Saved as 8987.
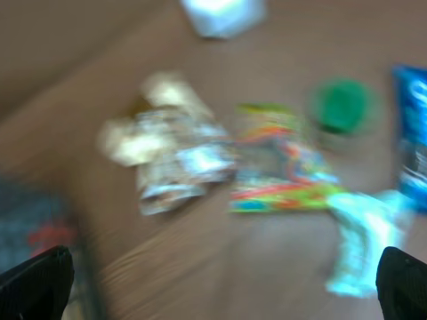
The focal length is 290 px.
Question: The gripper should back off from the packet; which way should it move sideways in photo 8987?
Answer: left

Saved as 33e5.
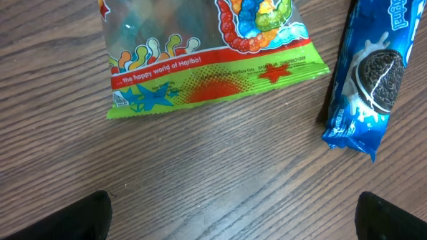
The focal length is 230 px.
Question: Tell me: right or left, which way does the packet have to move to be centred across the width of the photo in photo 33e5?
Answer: left

